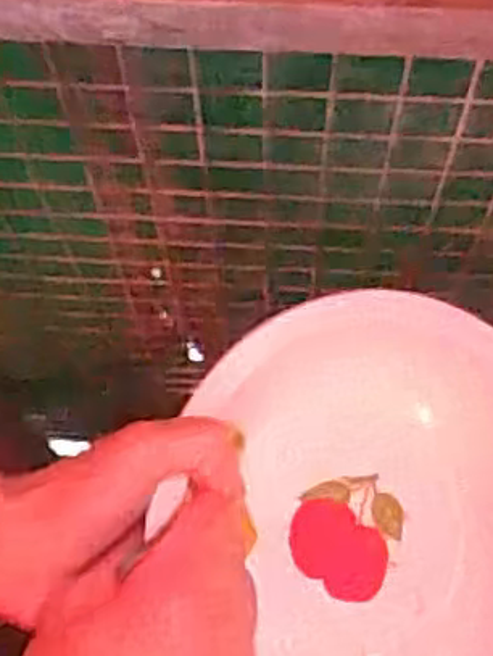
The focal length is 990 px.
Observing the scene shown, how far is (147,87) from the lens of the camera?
19.88 inches

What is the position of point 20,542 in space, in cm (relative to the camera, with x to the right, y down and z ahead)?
(-8.6, 8.0, 39.2)

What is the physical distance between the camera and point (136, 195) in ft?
2.027

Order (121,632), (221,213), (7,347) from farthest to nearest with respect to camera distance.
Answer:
1. (7,347)
2. (221,213)
3. (121,632)

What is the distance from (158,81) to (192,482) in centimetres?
21.3

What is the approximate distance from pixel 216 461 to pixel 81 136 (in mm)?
238

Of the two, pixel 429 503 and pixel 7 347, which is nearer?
pixel 429 503

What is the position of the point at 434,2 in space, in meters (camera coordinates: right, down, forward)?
(0.077, -0.133, 0.389)

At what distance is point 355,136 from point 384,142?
0.017 meters

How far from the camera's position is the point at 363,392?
47.0cm

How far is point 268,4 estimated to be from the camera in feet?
1.277

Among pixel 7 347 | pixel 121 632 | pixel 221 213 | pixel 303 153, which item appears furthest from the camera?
pixel 7 347

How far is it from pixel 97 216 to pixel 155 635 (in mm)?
344

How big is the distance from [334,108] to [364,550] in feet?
0.729

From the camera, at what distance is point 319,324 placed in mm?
440

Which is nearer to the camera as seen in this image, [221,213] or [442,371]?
[442,371]

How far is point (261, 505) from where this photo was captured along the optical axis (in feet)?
1.538

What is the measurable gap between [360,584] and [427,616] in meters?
0.035

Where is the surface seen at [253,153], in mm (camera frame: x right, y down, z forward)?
(4, -100, 560)

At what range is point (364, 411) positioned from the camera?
1.557 ft

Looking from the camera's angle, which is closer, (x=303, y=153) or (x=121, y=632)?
(x=121, y=632)

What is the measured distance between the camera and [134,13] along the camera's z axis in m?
0.397

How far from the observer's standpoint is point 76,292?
2.543 ft
